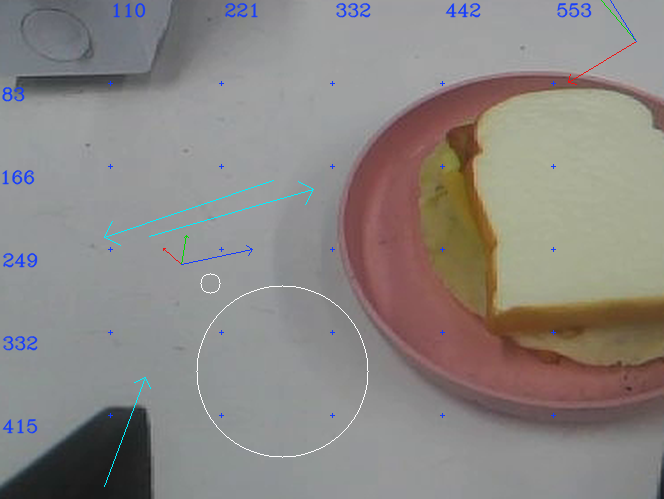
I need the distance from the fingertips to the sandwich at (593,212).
Approx. 11.6 inches
